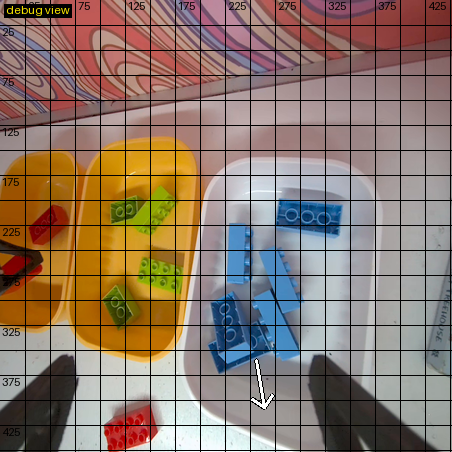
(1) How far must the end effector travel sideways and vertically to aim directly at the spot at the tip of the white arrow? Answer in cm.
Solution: 8.0 centimeters to the right, 18.7 centimeters down
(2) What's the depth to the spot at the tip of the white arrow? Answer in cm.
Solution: 26.1 centimeters
